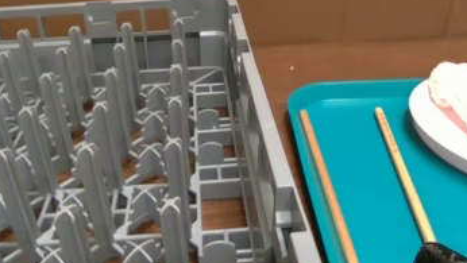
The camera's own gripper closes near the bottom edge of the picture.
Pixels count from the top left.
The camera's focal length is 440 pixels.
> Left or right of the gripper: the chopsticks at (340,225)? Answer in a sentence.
Measured against the claw, the chopsticks at (340,225) lie right.
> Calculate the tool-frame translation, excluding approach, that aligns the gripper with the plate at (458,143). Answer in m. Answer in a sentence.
The sideways and vertical offset from the gripper's axis to the plate at (458,143) is 0.211 m to the right and 0.115 m down.
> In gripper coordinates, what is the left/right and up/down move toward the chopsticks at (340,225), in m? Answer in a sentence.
The sideways and vertical offset from the gripper's axis to the chopsticks at (340,225) is 0.100 m to the right and 0.148 m down.
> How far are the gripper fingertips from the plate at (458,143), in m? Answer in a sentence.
The plate at (458,143) lies roughly 0.339 m from the fingertips.
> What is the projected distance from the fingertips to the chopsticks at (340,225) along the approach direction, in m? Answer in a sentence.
For the fingertips to be even with the chopsticks at (340,225), the arm must advance 0.177 m.
